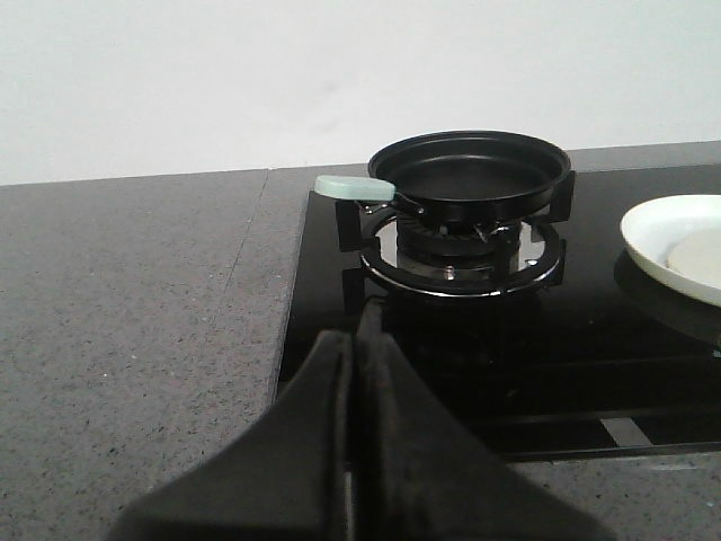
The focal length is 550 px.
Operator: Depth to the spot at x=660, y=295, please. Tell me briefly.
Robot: 16.7 inches.
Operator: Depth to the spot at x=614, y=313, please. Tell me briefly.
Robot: 16.0 inches.
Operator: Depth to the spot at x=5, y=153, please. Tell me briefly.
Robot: 29.1 inches.
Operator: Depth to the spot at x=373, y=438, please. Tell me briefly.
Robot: 3.3 inches.
